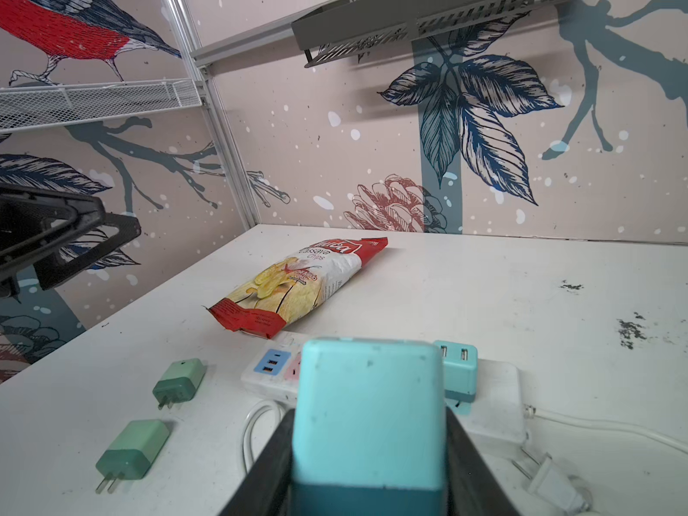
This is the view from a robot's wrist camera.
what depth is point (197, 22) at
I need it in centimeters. About 72.9 cm from the camera.
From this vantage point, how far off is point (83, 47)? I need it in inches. Close to 23.8 in.
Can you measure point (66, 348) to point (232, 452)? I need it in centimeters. 43.2 cm or so.
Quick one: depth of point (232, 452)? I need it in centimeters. Roughly 31.3 cm from the viewpoint.
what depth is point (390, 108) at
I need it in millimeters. I'd estimate 605 mm.
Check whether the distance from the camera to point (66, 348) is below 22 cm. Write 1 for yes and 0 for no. 0
